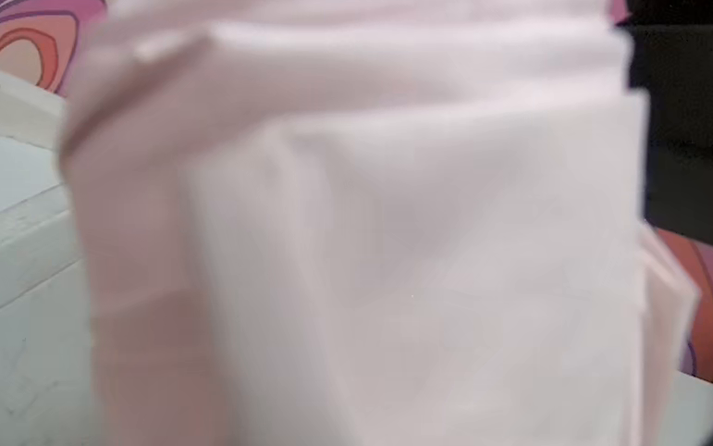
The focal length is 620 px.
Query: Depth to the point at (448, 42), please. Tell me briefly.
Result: Around 4.8 centimeters.
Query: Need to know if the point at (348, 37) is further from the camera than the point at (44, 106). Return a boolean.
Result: false
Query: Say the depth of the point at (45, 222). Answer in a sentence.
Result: It's 20.8 centimeters away.
